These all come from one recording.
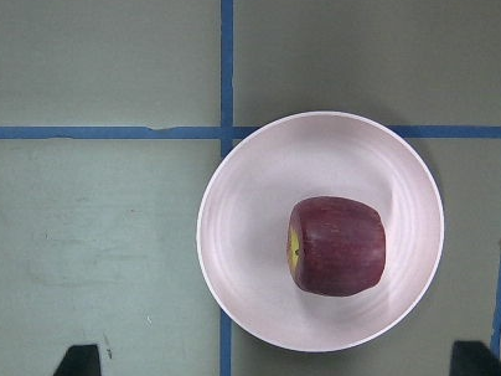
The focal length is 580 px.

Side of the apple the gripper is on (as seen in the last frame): left
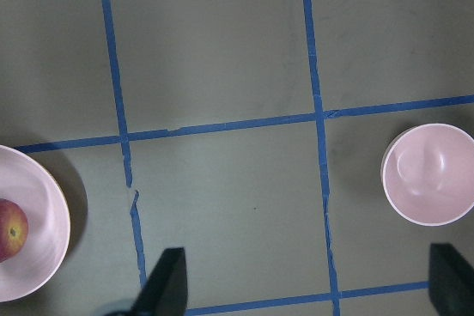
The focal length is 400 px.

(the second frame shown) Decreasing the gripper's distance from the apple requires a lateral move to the left.
